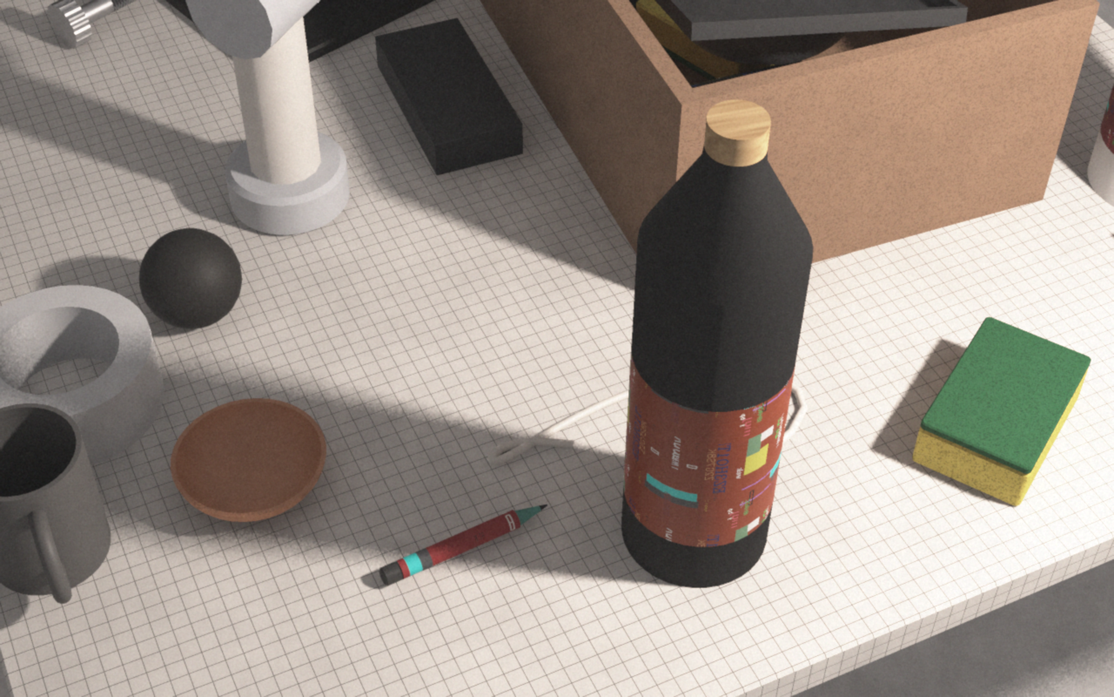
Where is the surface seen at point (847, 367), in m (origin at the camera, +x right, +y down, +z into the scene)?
(0.191, 0.012, 1.088)

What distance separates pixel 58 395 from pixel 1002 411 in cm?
57.5

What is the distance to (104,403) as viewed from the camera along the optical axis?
3.277 ft

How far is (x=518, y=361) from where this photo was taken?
1.090m

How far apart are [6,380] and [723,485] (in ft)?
1.534

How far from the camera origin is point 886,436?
1.046 m

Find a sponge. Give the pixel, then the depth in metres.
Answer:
(1001, 410), 1.012 metres

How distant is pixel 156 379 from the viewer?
3.429 ft

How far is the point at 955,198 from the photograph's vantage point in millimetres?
1165

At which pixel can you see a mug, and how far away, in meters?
(50, 510), 0.912 meters

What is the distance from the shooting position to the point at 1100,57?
1.324 metres

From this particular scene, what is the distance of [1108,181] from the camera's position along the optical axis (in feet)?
3.916

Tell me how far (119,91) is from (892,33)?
0.612 meters

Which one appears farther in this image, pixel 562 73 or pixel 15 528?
pixel 562 73

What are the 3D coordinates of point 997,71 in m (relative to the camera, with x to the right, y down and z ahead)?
(0.291, -0.183, 1.090)

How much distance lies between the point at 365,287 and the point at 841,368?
32.7 centimetres

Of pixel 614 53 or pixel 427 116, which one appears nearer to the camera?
pixel 614 53

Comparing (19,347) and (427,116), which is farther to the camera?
(427,116)

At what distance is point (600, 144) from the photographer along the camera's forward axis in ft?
3.844
